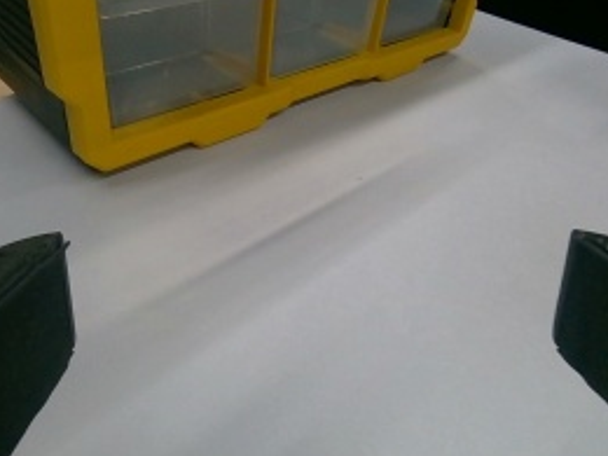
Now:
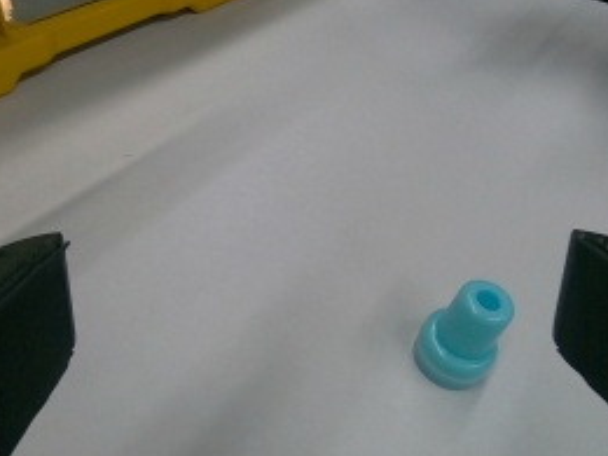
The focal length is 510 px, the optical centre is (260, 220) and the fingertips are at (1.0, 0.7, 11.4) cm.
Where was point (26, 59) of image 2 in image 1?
[275, 104]
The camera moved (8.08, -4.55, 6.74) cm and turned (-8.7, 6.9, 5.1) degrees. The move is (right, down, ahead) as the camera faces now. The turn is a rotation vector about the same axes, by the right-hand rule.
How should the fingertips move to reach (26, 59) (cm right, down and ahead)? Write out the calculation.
Same point in image 1: (275, 104)
Lens distortion: small
Corrected for the turn = (275, 104) rotated by (8.7, -6.9, -5.1) degrees = (198, 20)
Parallax in x = 198 - 26 = 172 px
Pixels from centre = 198 - 260 = -62 px
Depth = (focal length × move right - pixels from centre × move ahead) / parallax = (510 × 8.08 - (-62) × 6.74) / 172 = (4120.8 - (-417.88)) / 172 = 4538.68 / 172 = 26.4 cm
Right of the camera = (x - centre x) × depth / focal length = (26 - 260) × 26.4 / 510 = -12.1 cm
Down from the camera = (y - centre y) × depth / focal length = (59 - 220) × 26.4 / 510 = -8.3 cm
Offset = (right, down, depth) - fingertips = (-12.1, -8.3, 26.4) - (1.0, 0.7, 11.4) = (-13.1, -9.0, 15.0) cm
Between the fingers? no
